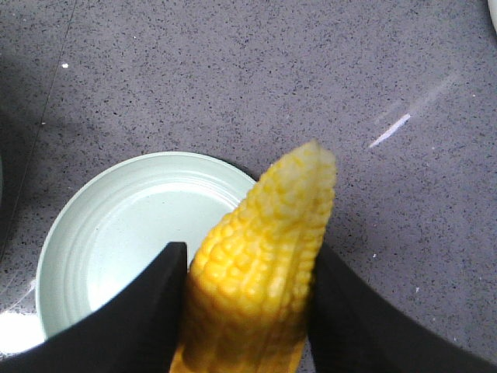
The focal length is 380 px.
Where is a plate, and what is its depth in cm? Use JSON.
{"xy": [158, 198], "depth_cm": 32.9}
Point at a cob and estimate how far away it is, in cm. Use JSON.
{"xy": [249, 285], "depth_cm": 9.4}
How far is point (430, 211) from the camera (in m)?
0.366
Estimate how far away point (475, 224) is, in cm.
36.8
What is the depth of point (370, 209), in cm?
36.0
